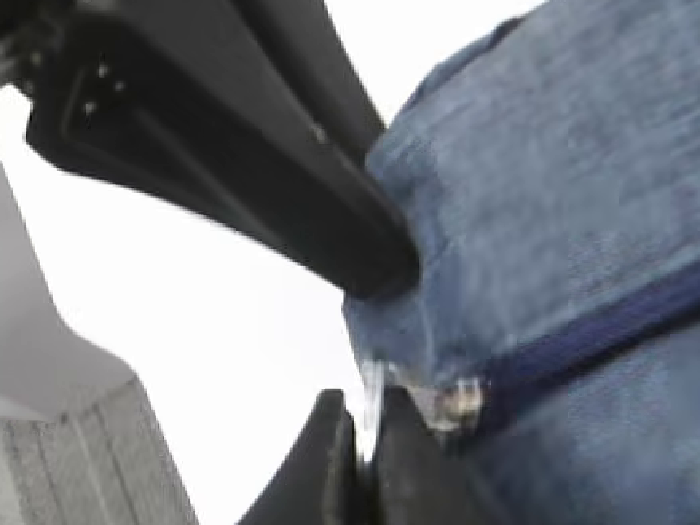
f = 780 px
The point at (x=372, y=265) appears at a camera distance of 130 mm.
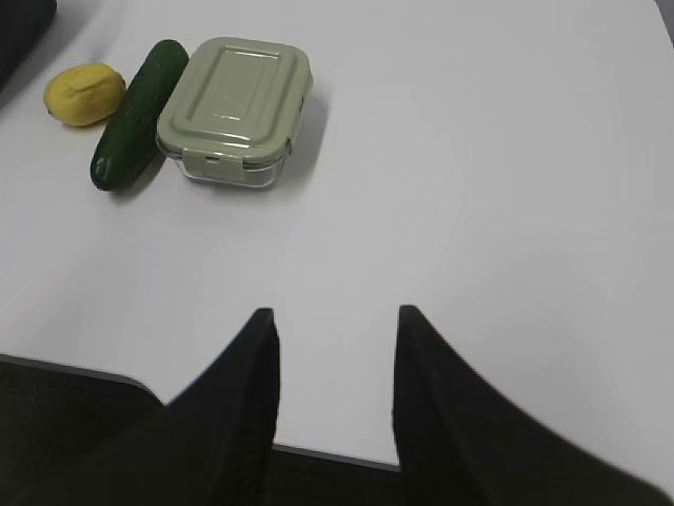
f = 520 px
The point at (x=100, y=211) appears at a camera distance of 412 mm.
